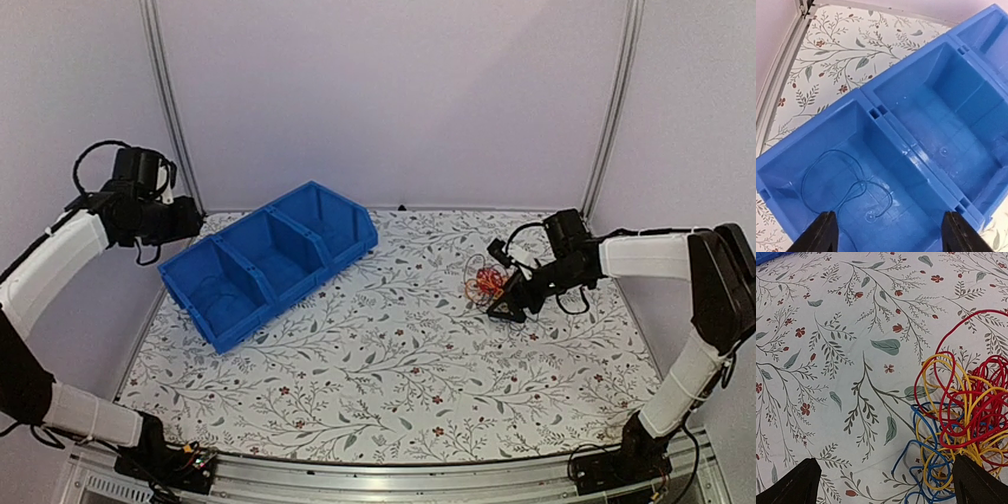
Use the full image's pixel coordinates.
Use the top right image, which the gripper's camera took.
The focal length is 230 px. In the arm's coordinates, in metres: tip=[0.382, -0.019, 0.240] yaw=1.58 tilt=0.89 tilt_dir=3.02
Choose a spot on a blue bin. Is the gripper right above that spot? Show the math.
Blue bin: at (877, 113)
Going straight down, the gripper lands at: (865, 210)
Gap right in the image ≈ 0.005 m
Gap up in the image ≈ 0.103 m
Image right, in the arm's axes = (cos(yaw), sin(yaw)) = (cos(1.58), sin(1.58)) = (-0.009, 1.000)
Image up, in the arm's axes = (-sin(yaw), cos(yaw)) = (-1.000, -0.009)
Move = gap right × image right + gap up × image up = 0.005 × (-0.009, 1.000) + 0.103 × (-1.000, -0.009) = (-0.103, 0.004) m
New position = tip + move = (0.382, -0.019) + (-0.103, 0.004) = (0.279, -0.015) m
Distance to move = √((-0.103)² + 0.004²) = 0.103 m
Lined up (within 0.02 m)? 0.103 ≥ 0.02, so no
